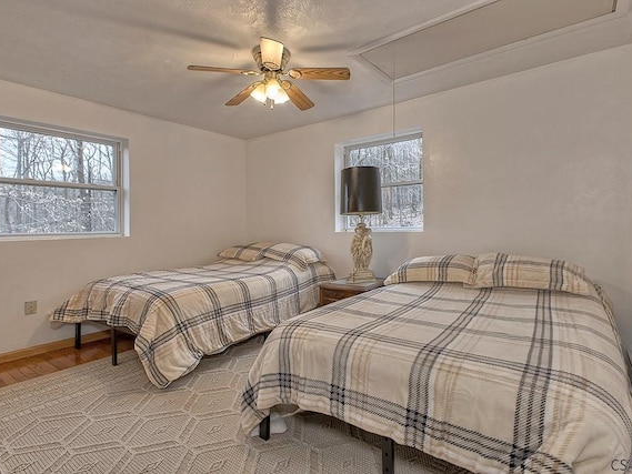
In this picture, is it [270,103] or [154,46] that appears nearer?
[154,46]

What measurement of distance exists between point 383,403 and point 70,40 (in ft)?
9.01

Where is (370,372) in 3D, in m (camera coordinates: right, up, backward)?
(0.21, -0.51, -1.28)

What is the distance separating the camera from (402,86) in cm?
291

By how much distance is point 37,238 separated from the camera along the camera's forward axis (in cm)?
305

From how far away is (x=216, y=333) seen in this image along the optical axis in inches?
98.1

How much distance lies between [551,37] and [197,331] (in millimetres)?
3050

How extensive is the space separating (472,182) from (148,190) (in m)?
3.19

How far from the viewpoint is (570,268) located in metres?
2.11

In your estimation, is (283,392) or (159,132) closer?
(283,392)

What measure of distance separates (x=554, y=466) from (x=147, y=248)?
12.1 feet

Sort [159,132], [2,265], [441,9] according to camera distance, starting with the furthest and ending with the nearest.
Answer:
[159,132], [2,265], [441,9]

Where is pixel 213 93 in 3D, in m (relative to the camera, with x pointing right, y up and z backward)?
(-0.89, 1.25, -3.02)

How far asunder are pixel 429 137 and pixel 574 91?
1099 millimetres

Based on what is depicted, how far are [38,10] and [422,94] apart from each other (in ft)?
9.07

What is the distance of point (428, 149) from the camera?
123 inches

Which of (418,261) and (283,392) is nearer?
(283,392)

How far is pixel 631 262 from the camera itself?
226cm

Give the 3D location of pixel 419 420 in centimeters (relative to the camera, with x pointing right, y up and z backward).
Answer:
(36, -63, -116)

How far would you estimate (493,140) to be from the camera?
2.77 m

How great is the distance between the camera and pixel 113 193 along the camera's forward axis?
355 centimetres

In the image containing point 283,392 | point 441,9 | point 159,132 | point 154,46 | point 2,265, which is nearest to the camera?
point 283,392

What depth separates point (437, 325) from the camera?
153 centimetres
